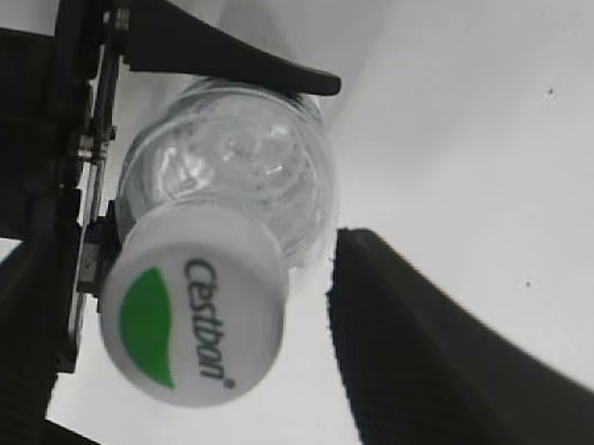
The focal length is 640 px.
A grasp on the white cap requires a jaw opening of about 0.03 meters.
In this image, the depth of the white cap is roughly 0.10 meters.
